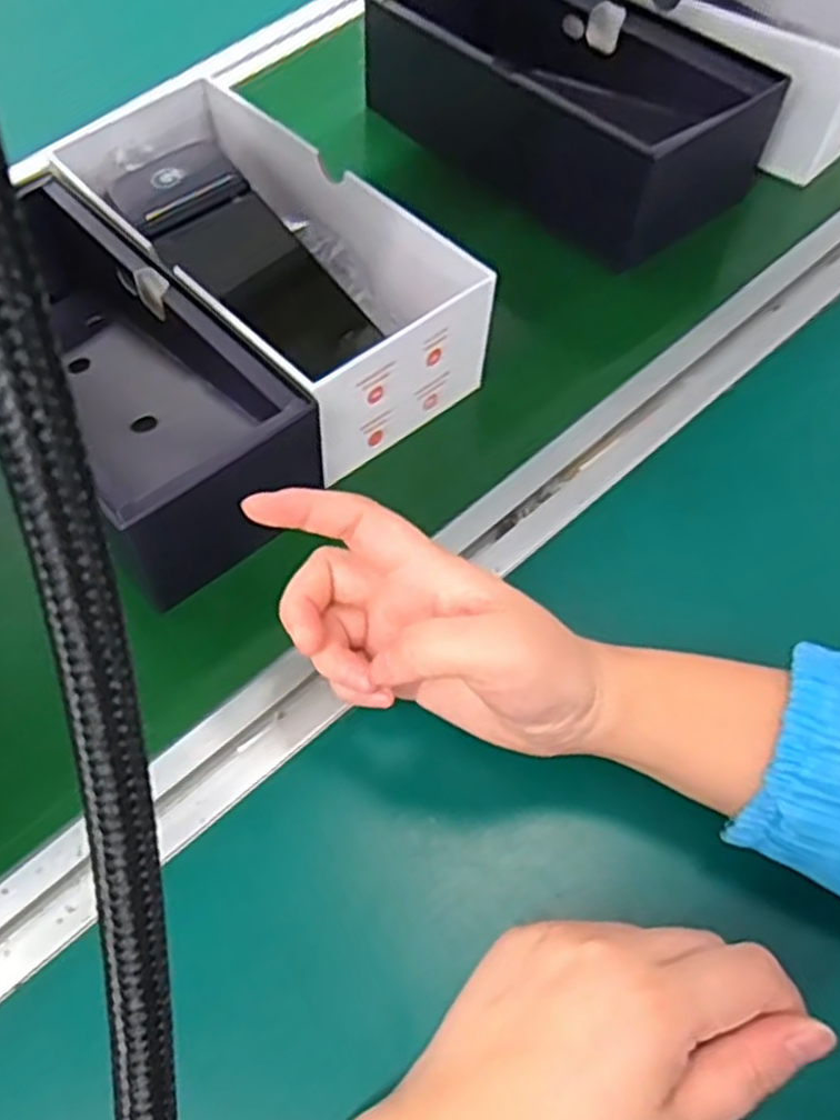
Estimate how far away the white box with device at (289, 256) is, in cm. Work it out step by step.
Endpoints: (162, 95), (439, 415)
Physical size: about 24.3 cm
Apparent size = sqrt((439 - 162)^2 + (415 - 95)^2) = 423 px
Focal length: about 820 px
Distance = focal length * physical size / apparent size = 820 * 24.3 / 423 = 47.1 cm
